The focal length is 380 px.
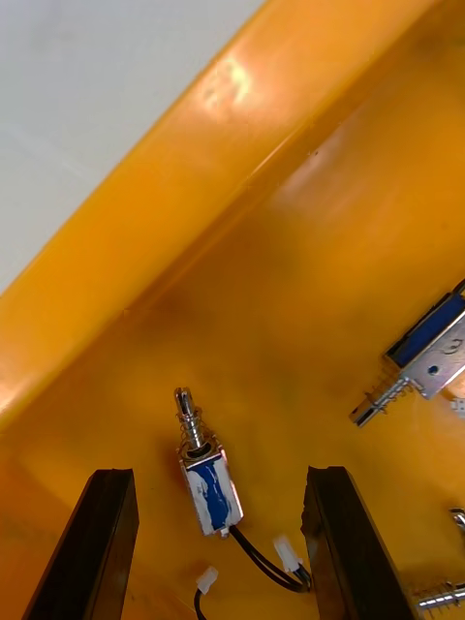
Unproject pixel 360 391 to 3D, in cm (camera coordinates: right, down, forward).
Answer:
(4.8, 3.2, 13.1)

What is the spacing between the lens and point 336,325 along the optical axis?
0.126m

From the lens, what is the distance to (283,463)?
0.461 feet

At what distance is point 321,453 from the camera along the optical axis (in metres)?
0.139

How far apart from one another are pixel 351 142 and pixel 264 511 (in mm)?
135

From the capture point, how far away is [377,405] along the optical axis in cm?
12.1

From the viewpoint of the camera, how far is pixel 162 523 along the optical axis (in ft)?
0.493

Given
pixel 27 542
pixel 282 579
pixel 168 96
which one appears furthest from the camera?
pixel 282 579

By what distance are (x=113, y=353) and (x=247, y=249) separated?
0.192 feet

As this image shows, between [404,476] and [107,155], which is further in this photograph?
[404,476]

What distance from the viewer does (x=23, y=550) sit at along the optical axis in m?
0.129

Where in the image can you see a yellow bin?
(233,83)

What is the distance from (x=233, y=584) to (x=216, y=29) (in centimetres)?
20.1

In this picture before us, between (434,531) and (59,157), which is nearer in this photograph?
(59,157)

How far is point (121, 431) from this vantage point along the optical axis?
0.462ft

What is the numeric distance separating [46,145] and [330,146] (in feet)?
0.283

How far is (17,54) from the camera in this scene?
110 mm

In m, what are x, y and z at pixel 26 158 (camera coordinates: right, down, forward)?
(-0.061, -0.044, 0.117)
